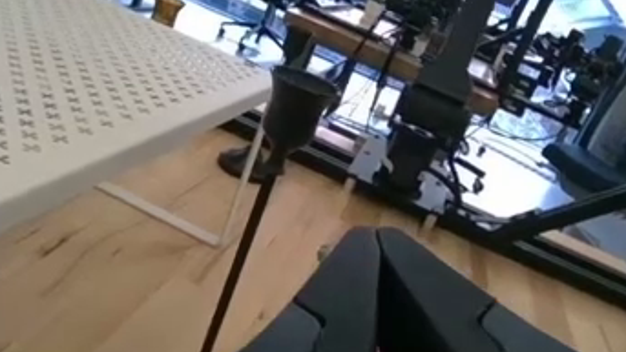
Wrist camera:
Question: Estimate the distance between the camera and pixel (334, 208).
[a] 31.6 cm
[b] 68.2 cm
Answer: [b] 68.2 cm

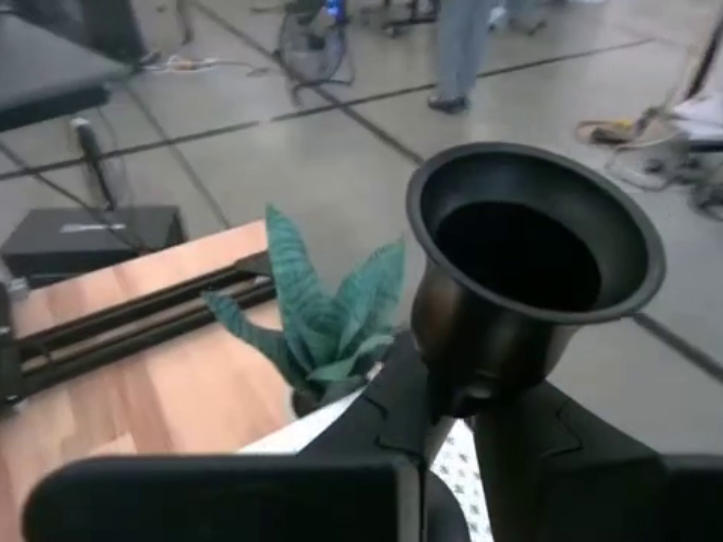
Question: Estimate the distance between the camera and pixel (259, 66).
[a] 368.4 cm
[b] 621.2 cm
Answer: [a] 368.4 cm

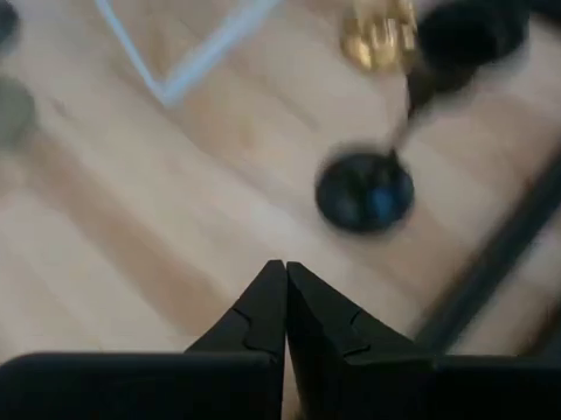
Question: Estimate the distance between the camera and pixel (91, 271).
[a] 27.3 cm
[b] 17.1 cm
[c] 69.7 cm
[d] 43.6 cm
Answer: [a] 27.3 cm

